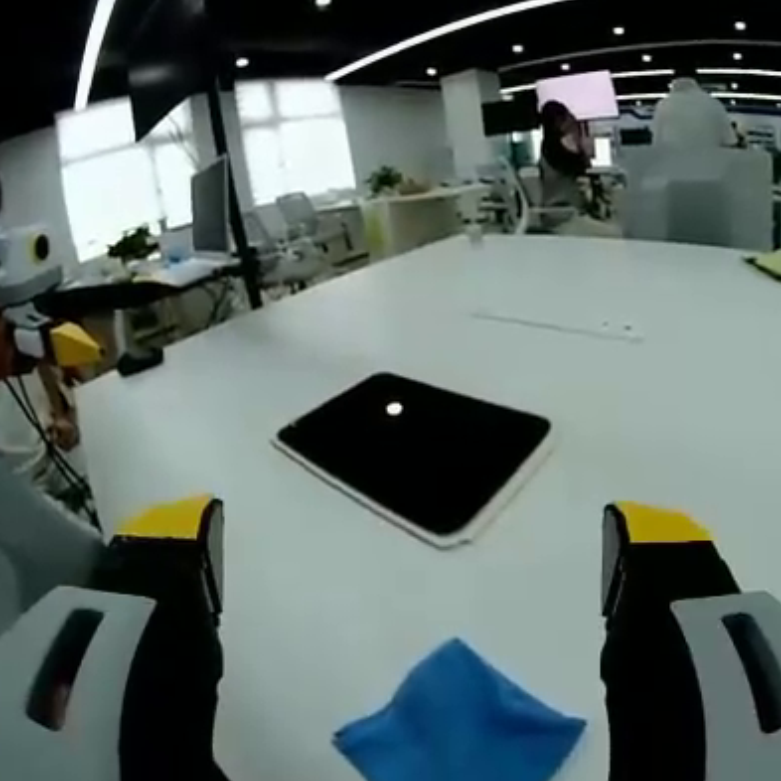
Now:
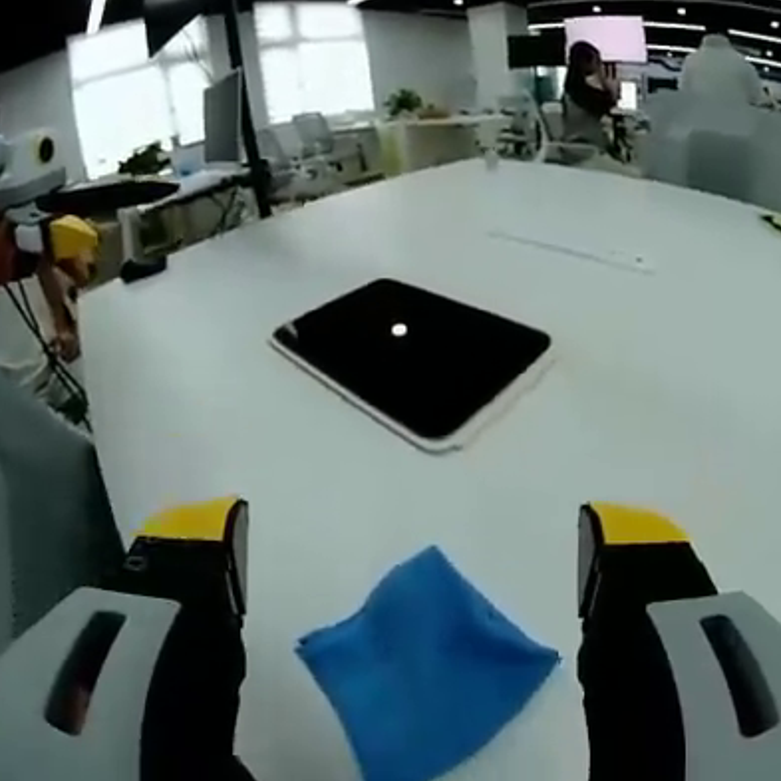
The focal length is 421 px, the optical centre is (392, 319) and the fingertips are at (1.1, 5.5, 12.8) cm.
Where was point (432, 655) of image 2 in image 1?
[461, 737]
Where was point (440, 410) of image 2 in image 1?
[448, 506]
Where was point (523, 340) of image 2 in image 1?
[524, 428]
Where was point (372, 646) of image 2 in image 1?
[404, 733]
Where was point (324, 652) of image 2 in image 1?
[360, 743]
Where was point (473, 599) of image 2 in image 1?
[499, 682]
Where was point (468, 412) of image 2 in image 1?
[475, 506]
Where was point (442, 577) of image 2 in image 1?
[466, 665]
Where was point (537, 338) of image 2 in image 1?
[537, 424]
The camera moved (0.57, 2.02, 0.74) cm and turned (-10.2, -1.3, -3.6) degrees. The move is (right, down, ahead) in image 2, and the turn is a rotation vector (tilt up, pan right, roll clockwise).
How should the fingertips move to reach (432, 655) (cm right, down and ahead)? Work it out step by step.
Same point in image 1: (461, 737)
Lens distortion: too large to triangulate
Estimated depth ≈ 12.9 cm
Right of the camera ≈ 1.6 cm
Down from the camera ≈ 13.5 cm
Offset = (right, down, depth) − fingertips = (1.6, 13.5, 12.9) − (1.1, 5.5, 12.8) = (0.5, 8.0, 0.1) cm
Between the fingers? no
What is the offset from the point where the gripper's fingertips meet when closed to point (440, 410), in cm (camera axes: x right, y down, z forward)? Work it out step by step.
Same point in image 1: (448, 506)
Lens distortion: too large to triangulate
Estimated depth ≈ 28.9 cm
Right of the camera ≈ 3.3 cm
Down from the camera ≈ 6.4 cm
Offset = (right, down, depth) − fingertips = (3.3, 6.4, 28.9) − (1.1, 5.5, 12.8) = (2.2, 0.9, 16.1) cm
Between the fingers? no
